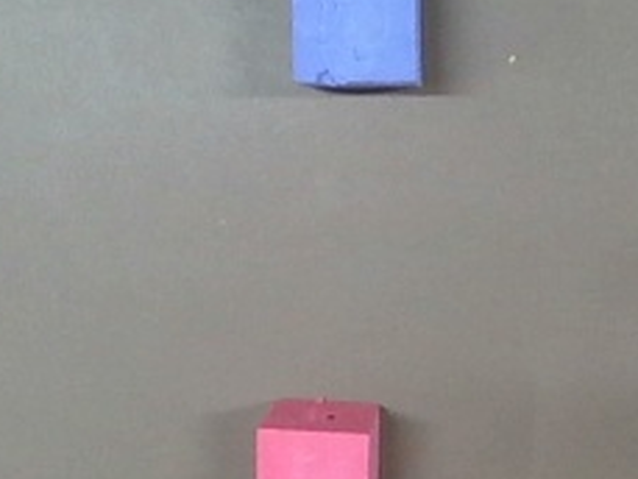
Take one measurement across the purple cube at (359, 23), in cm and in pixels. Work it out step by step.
Physical span ~ 6.2 cm
Edges: (293, 23), (419, 23)
Apparent span = 419 - 293 = 126 px
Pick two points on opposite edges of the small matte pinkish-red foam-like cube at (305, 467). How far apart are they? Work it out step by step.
Physical span ~ 6.4 cm
Edges: (256, 466), (376, 470)
Apparent span = sqrt((376 - 256)**2 + (470 - 466)**2) = 120 px
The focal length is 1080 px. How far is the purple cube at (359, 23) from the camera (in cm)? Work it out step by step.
Depth = focal length * physical span / apparent span = 1080 * 6.2 / 126 = 53.1 cm
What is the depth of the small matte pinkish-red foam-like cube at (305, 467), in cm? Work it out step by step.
Depth = focal length * physical span / apparent span = 1080 * 6.4 / 120 = 57.6 cm
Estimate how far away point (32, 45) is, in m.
0.596
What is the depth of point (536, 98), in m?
0.588
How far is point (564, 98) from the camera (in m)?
0.587
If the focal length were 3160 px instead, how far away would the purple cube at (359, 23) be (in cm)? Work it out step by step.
Depth = focal length * physical span / apparent span = 3160 * 6.2 / 126 = 155.5 cm
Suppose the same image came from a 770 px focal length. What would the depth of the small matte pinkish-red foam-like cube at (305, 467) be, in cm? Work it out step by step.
Depth = focal length * physical span / apparent span = 770 * 6.4 / 120 = 41.1 cm
